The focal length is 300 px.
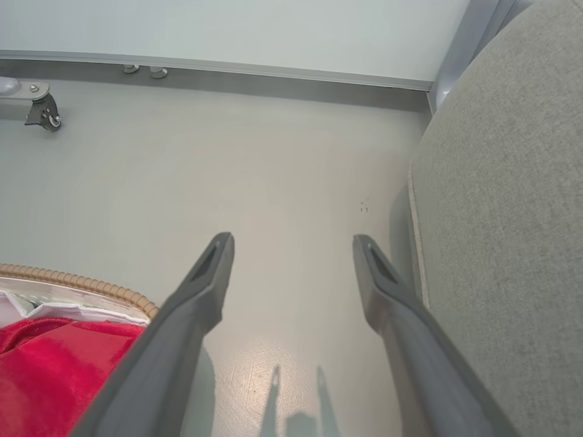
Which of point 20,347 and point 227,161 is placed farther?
point 227,161

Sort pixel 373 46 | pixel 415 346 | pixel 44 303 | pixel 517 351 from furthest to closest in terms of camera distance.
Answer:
pixel 373 46 → pixel 44 303 → pixel 517 351 → pixel 415 346

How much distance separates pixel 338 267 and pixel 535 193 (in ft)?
0.916

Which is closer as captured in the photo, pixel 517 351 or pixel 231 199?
pixel 517 351

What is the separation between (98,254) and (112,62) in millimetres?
402

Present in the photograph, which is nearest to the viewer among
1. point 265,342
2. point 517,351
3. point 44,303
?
point 517,351

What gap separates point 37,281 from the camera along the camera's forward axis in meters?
0.260

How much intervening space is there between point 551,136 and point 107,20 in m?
0.661

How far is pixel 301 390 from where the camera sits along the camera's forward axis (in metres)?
0.349

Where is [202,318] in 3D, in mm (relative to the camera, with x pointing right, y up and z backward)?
(-24, -27, -80)

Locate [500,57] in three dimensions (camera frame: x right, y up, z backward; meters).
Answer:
(0.170, 0.131, -0.240)

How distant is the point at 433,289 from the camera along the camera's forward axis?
277 mm

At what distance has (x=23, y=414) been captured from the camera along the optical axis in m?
0.212

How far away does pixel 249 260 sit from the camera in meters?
0.433

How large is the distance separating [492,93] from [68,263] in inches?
21.47

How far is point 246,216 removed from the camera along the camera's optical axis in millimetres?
471

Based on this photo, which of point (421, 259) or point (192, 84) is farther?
point (192, 84)

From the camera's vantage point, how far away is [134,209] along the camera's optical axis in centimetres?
47.1

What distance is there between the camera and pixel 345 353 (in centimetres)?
37.2

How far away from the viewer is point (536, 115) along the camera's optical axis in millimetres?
192

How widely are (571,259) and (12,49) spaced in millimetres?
903

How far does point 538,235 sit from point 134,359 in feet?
0.676

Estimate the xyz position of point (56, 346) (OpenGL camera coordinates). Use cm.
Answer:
(-21.2, -11.6, -25.6)
